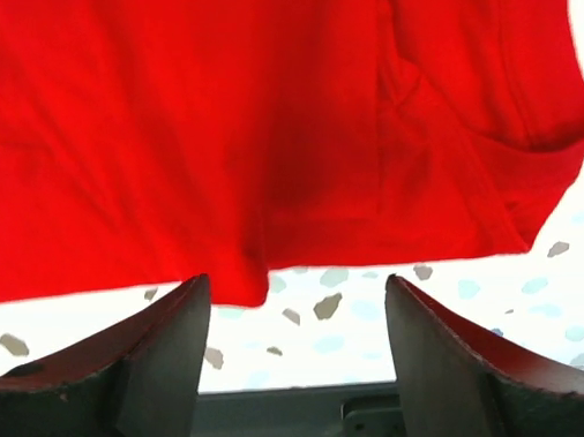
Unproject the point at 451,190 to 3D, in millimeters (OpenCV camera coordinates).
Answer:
(68, -12, 193)

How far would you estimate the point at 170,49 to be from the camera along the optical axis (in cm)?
16.7

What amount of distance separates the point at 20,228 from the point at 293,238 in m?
0.12

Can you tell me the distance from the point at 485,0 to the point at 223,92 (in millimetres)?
98

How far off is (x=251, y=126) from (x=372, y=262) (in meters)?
0.09

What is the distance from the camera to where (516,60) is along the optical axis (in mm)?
169

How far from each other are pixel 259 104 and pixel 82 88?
0.220 feet

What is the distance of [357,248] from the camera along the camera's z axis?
0.690 feet

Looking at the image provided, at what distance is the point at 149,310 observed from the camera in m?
0.11

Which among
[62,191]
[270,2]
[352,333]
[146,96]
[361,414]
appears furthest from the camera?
[361,414]

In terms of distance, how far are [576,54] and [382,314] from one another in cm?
14.6

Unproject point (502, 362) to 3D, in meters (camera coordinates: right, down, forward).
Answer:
(0.037, 0.025, 0.077)

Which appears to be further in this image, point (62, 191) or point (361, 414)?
point (361, 414)

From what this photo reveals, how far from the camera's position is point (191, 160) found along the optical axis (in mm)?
189

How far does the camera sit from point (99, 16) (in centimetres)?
16.0

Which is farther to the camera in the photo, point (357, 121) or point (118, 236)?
point (118, 236)

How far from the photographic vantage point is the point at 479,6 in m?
0.16

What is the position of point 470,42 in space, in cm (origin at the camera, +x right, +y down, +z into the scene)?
(6.5, -6.5, 16.6)

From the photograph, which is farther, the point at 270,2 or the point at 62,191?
the point at 62,191

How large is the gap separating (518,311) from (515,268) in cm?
3.0

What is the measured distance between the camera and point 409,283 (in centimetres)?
13.5

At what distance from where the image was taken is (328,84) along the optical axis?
0.562 feet

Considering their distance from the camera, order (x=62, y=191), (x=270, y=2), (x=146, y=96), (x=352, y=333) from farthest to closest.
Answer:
(x=352, y=333) → (x=62, y=191) → (x=146, y=96) → (x=270, y=2)
